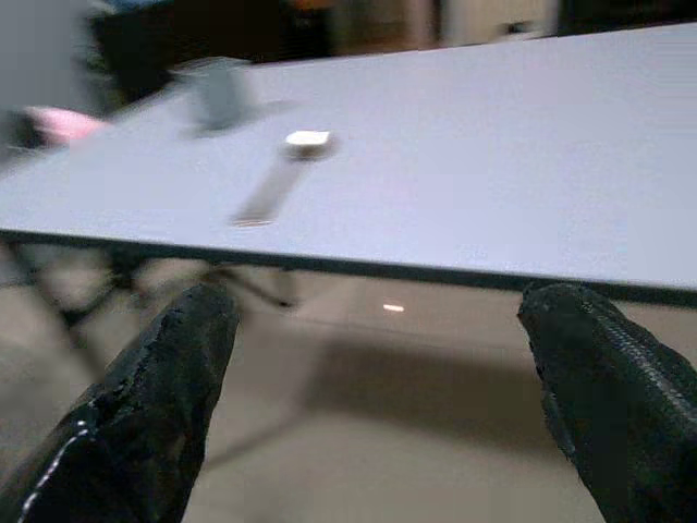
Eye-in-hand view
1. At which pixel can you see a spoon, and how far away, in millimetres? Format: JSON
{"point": [284, 169], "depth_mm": 450}
